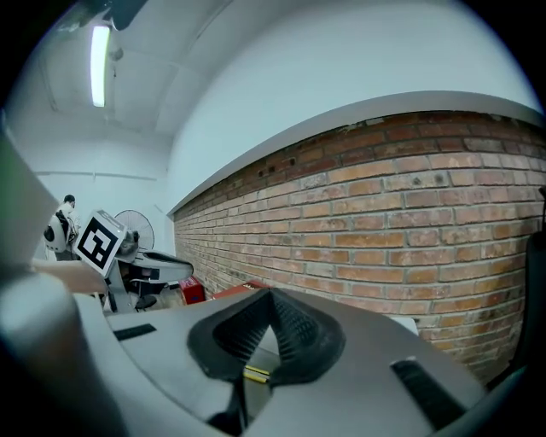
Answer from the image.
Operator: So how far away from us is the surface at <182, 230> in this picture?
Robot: 62.0 in
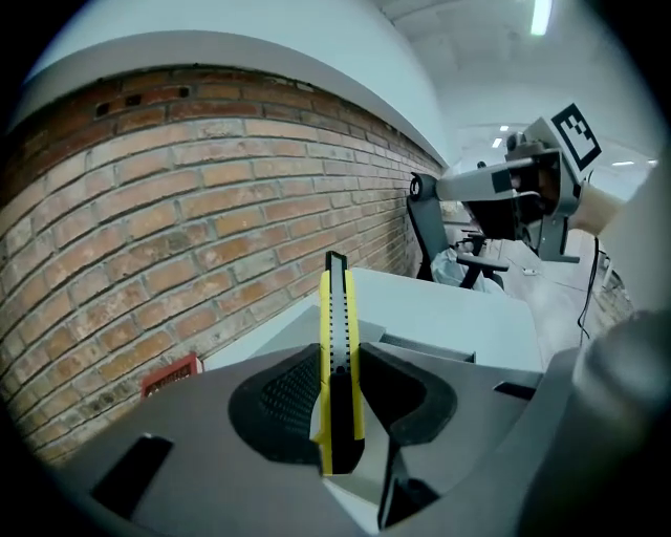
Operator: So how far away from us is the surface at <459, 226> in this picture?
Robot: 45.6 in
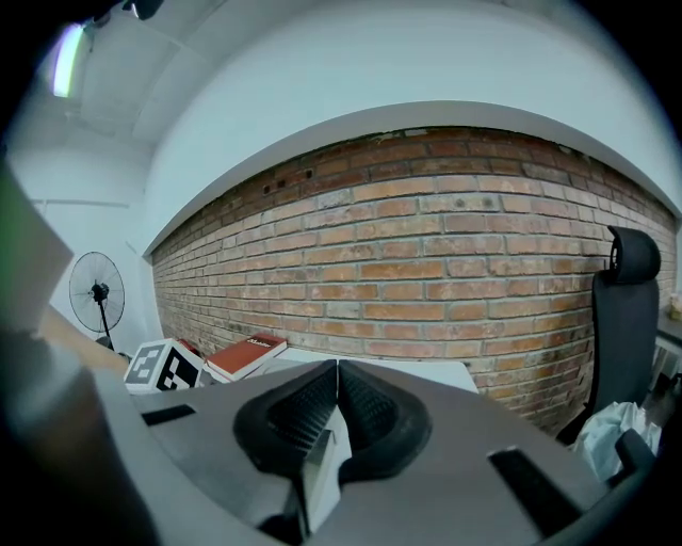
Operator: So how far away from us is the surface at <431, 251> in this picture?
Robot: 15.3 in
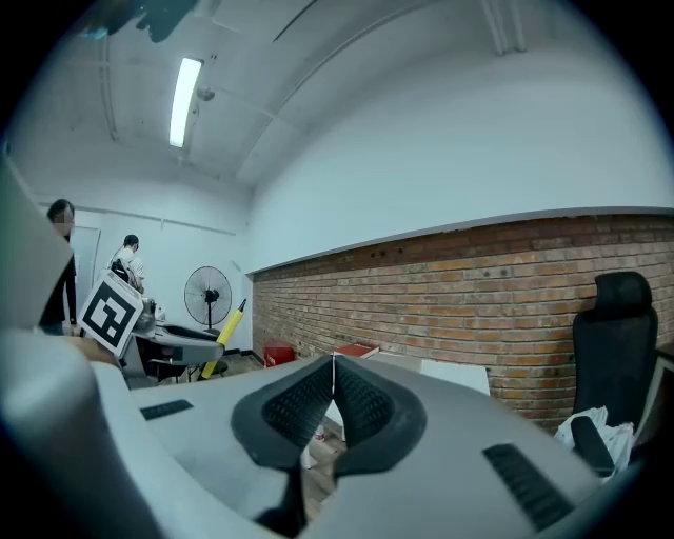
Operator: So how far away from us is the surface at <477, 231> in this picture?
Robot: 24.4 in
